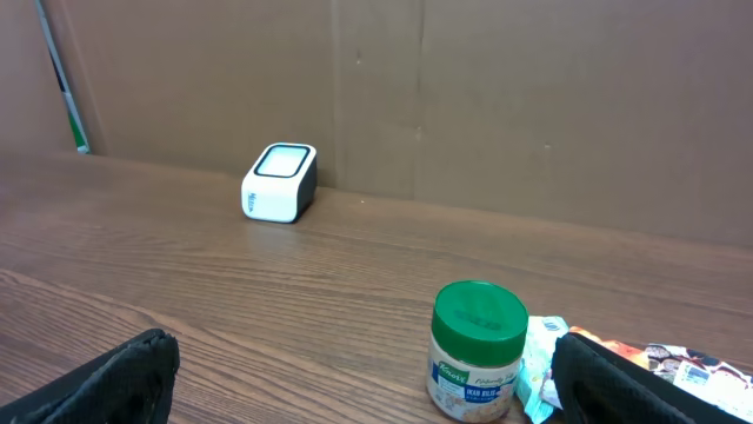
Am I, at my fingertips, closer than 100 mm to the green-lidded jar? No.
